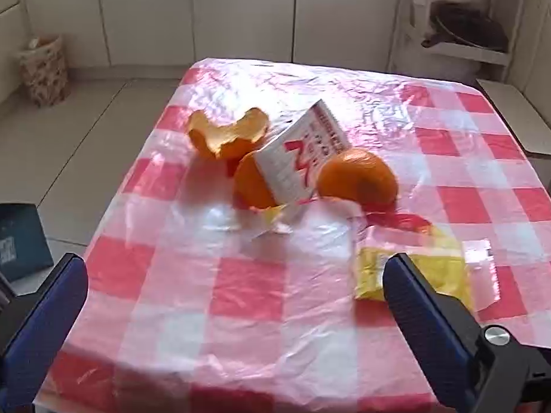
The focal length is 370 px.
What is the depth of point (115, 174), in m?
1.04
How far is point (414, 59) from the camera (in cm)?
105.5
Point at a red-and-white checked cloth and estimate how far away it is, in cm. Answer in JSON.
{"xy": [217, 338], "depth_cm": 23.5}
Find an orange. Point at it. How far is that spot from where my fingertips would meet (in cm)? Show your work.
Where the fingertips would meet: at (232, 249), depth ~ 13.1 cm
Orange: at (360, 176), depth ~ 33.8 cm
Forward = object depth - fingertip depth = 33.8 - 13.1 = 20.7 cm
Right of the fingertips ~ 12.2 cm
Down from the fingertips ~ -1.2 cm
Straight-line distance = sqrt(forward**2 + right**2 + down**2) = sqrt(20.7**2 + 12.2**2 + (-1.2)**2) = 24.1 cm
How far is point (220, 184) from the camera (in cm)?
36.7
